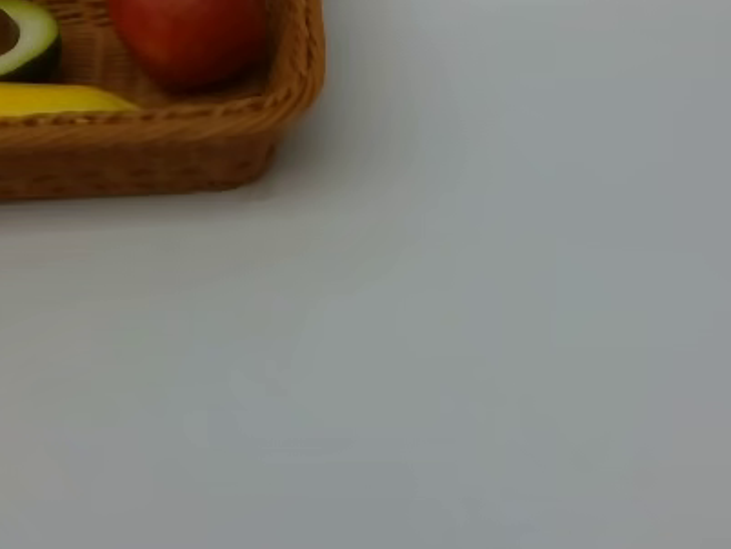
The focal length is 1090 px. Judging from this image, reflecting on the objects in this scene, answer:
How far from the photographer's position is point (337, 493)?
16.56 inches

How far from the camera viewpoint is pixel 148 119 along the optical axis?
48.4 centimetres

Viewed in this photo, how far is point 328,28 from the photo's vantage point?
25.21 inches

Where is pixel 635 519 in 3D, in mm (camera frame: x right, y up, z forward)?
(100, -91, 412)

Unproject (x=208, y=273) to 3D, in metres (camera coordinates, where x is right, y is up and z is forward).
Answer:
(-0.073, 0.000, 0.505)

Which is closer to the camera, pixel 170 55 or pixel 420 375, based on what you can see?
pixel 420 375

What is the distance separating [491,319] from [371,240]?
0.073 metres

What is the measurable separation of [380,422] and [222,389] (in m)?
0.068

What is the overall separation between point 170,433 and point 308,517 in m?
0.070

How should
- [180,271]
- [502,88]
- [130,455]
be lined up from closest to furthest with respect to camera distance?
[130,455] → [180,271] → [502,88]

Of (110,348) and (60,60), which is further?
(60,60)

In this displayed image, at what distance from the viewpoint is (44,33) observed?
55.7 centimetres

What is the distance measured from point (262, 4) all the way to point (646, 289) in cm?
24.0

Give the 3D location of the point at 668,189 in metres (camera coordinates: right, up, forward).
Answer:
(0.145, 0.041, 0.537)

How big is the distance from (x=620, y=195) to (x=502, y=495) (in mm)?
182

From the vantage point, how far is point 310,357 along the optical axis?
1.536 ft

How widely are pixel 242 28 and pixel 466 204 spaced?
143mm

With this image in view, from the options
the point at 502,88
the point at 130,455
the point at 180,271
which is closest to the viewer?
the point at 130,455

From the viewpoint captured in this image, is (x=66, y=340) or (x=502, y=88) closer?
(x=66, y=340)

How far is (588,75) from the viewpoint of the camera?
602 millimetres

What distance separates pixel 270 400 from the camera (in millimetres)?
452

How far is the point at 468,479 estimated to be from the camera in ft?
1.391

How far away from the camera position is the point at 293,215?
53.1 cm
